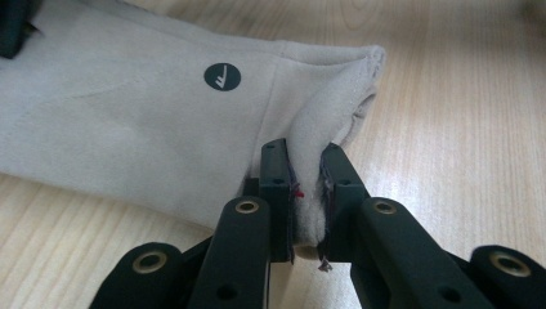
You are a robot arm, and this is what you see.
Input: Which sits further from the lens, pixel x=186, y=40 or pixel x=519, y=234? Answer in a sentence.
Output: The farther one is pixel x=186, y=40.
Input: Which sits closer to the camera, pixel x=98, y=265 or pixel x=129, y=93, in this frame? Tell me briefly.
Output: Looks like pixel x=98, y=265.
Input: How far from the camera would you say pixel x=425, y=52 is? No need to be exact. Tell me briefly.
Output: Maybe 173 millimetres.
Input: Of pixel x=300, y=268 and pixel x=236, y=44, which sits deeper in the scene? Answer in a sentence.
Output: Pixel x=236, y=44 is the more distant one.
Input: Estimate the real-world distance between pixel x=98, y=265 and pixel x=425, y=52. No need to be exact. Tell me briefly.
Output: About 210 millimetres, straight-line.
